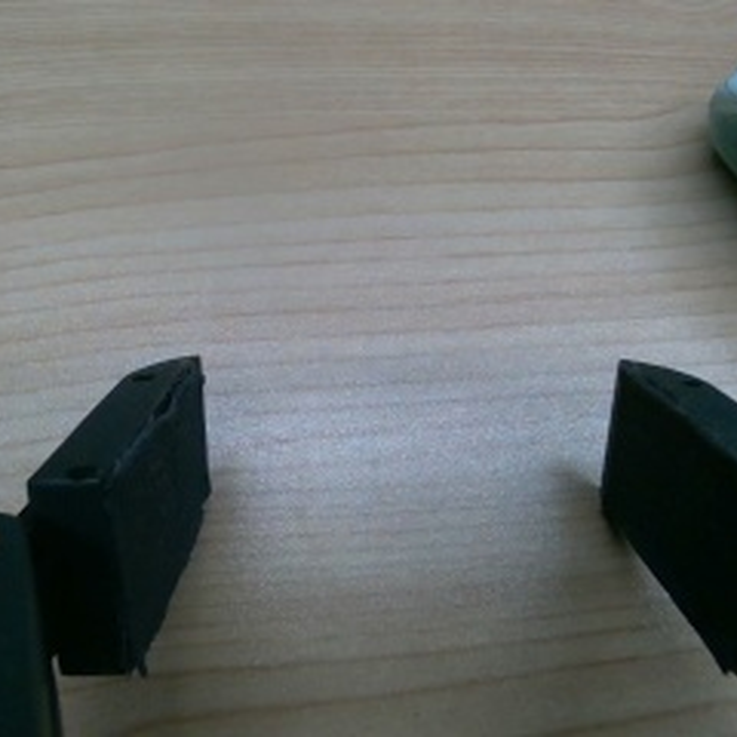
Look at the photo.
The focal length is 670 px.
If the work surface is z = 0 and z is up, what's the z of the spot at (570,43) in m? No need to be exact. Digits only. 0.00
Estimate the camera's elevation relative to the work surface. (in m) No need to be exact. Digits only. 0.10
